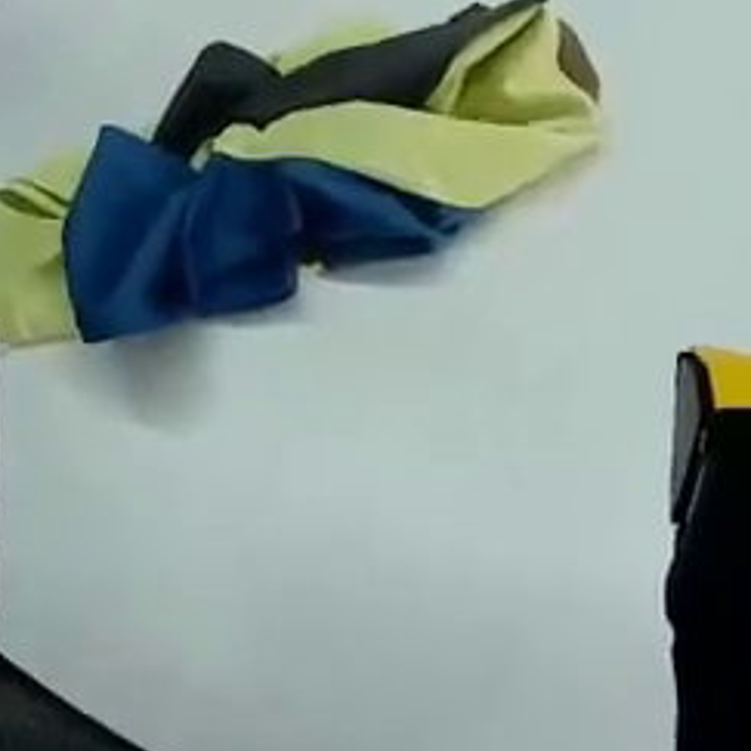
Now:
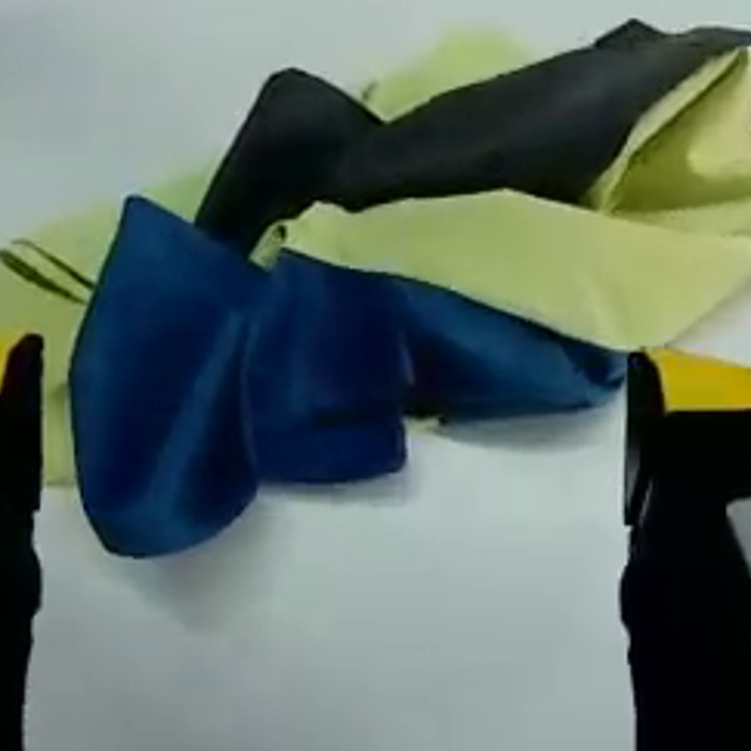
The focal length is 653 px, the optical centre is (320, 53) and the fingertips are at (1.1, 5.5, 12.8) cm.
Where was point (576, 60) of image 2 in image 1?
[428, 30]
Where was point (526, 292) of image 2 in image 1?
[375, 161]
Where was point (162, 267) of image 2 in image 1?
[127, 170]
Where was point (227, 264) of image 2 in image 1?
[173, 167]
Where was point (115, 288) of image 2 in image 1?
[95, 184]
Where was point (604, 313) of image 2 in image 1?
[434, 178]
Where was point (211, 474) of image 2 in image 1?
[162, 293]
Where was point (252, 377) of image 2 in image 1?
[191, 238]
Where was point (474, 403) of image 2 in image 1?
[339, 239]
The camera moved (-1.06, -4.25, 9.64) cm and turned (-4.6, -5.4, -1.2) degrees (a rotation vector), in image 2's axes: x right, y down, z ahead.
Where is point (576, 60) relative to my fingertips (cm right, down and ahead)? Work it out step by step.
Match in image 1: (428, 30)
Lens distortion: too large to triangulate
Depth ≈ 24.3 cm
Right of the camera ≈ 10.1 cm
Down from the camera ≈ 0.3 cm
Offset = (right, down, depth) - fingertips = (10.1, 0.3, 24.3) - (1.1, 5.5, 12.8) = (9.0, -5.2, 11.5) cm
Between the fingers? no
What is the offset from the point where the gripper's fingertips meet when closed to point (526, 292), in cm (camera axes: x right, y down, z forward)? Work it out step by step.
Match in image 1: (375, 161)
Lens distortion: too large to triangulate
Depth ≈ 16.5 cm
Right of the camera ≈ 5.7 cm
Down from the camera ≈ 6.6 cm
Offset = (right, down, depth) - fingertips = (5.7, 6.6, 16.5) - (1.1, 5.5, 12.8) = (4.6, 1.1, 3.7) cm
Between the fingers? no
